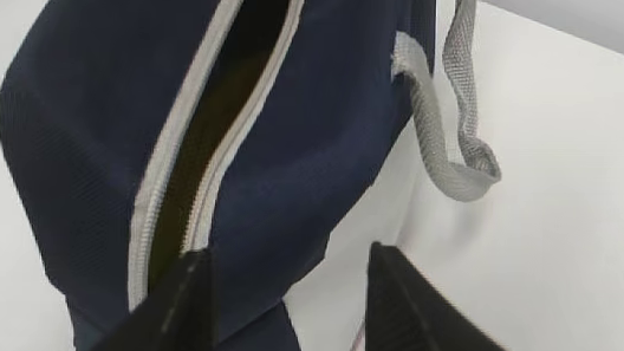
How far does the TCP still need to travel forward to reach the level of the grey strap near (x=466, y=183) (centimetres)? 12.1cm
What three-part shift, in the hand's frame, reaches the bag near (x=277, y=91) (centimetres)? 0.2cm left, 1.2cm up, 9.6cm forward
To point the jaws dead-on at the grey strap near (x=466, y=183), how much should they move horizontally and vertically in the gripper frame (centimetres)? 7.8cm right, 3.7cm down
